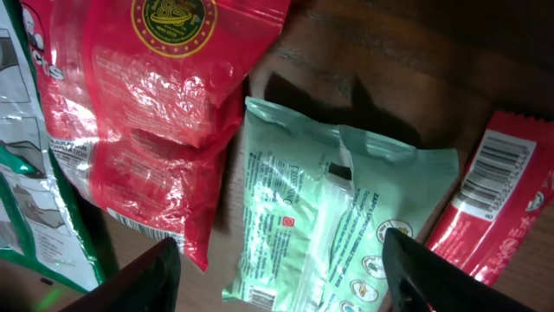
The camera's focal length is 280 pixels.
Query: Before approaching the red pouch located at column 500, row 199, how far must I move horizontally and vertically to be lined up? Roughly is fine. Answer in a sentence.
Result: To aim the arm at the red pouch located at column 500, row 199, jog it 84 mm to the right and 13 mm up.
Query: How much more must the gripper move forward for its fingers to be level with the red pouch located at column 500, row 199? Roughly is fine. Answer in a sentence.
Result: The along-axis distance from the fingertips to the red pouch located at column 500, row 199 works out to 16 mm.
